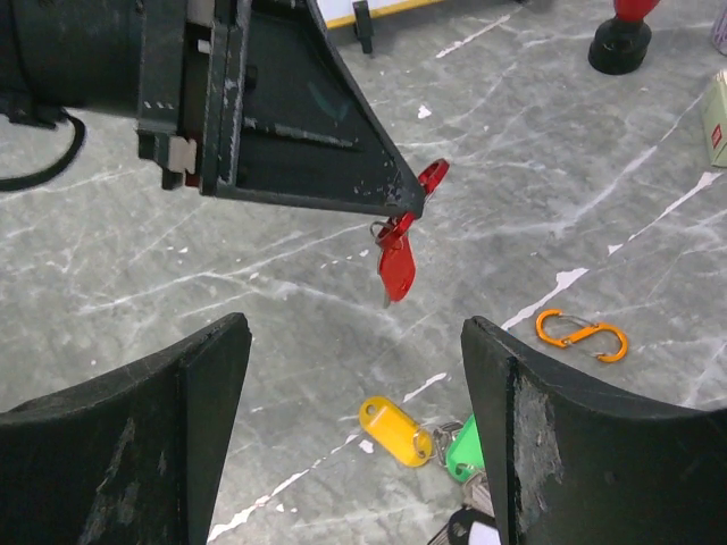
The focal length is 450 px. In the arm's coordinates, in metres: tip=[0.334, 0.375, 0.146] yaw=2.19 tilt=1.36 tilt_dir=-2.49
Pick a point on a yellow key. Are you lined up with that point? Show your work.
Yellow key: at (410, 443)
Where the gripper would land, going straight down: (407, 400)
Offset right in the picture ~ 0.001 m
Offset up in the picture ~ -0.024 m
Picture right, in the arm's axes = (cos(yaw), sin(yaw)) = (cos(2.19), sin(2.19)) = (-0.580, 0.814)
Picture up, in the arm's axes = (-sin(yaw), cos(yaw)) = (-0.814, -0.580)
Move = offset right * picture right + offset up * picture up = 0.001 * (-0.580, 0.814) + (-0.024) * (-0.814, -0.580) = (0.019, 0.015) m
New position = tip + move = (0.334, 0.375) + (0.019, 0.015) = (0.353, 0.390) m
Distance to move = sqrt(0.019**2 + 0.015**2) = 0.024 m
Lined up (within 0.02 m)? 0.024 >= 0.02, so no
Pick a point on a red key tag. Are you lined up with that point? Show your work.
Red key tag: at (398, 267)
Where the gripper would land, going straight down: (407, 400)
Offset right in the picture ~ 0.008 m (measured parallel to the ground, though from here the point appears left of the landing spot)
Offset up in the picture ~ 0.039 m
Picture right, in the arm's axes = (cos(yaw), sin(yaw)) = (cos(2.19), sin(2.19)) = (-0.580, 0.814)
Picture up, in the arm's axes = (-sin(yaw), cos(yaw)) = (-0.814, -0.580)
Move = offset right * picture right + offset up * picture up = 0.008 * (-0.580, 0.814) + 0.039 * (-0.814, -0.580) = (-0.036, -0.016) m
New position = tip + move = (0.334, 0.375) + (-0.036, -0.016) = (0.298, 0.359) m
Distance to move = sqrt((-0.036)**2 + (-0.016)**2) = 0.039 m
Lined up (within 0.02 m)? 0.039 >= 0.02, so no
